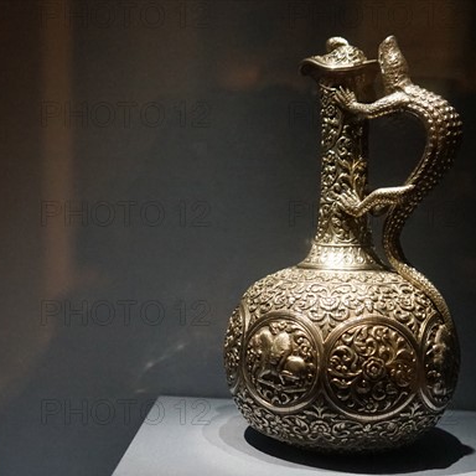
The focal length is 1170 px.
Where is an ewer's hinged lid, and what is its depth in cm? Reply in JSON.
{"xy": [339, 60], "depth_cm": 71.3}
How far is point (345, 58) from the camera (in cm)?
71.3
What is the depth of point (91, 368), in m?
0.873
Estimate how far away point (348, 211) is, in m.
0.725
